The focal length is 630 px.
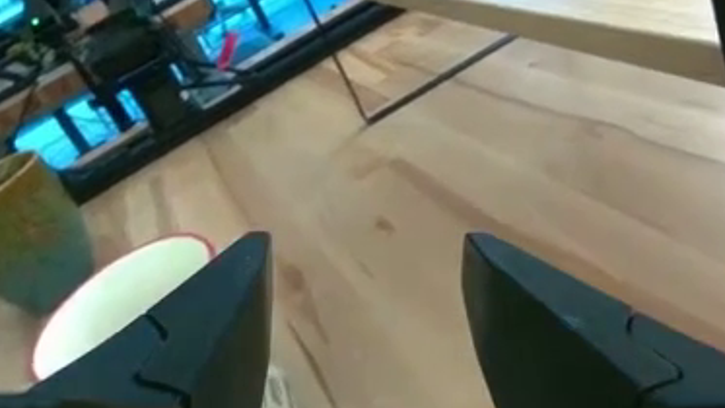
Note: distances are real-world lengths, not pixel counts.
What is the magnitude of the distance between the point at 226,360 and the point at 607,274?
0.279 m

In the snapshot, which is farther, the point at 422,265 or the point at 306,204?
the point at 306,204

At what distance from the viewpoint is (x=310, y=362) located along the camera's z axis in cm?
34.8

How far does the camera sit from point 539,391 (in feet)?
0.277

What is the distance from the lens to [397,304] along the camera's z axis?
0.356m

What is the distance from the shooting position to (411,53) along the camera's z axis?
25.46 inches

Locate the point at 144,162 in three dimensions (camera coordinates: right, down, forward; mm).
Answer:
(-253, -49, 718)

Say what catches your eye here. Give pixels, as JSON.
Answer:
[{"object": "white mug", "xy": [125, 311]}]

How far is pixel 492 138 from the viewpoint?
452 millimetres

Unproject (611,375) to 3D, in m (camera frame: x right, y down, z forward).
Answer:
(0.026, 0.018, 0.069)

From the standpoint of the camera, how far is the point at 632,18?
18.0cm

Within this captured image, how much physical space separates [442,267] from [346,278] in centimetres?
6.2

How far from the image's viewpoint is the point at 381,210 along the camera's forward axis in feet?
1.434

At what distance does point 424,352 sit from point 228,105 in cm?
48.4

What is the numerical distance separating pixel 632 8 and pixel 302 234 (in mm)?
308

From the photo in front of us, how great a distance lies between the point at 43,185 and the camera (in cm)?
50.2

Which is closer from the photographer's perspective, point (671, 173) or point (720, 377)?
point (720, 377)
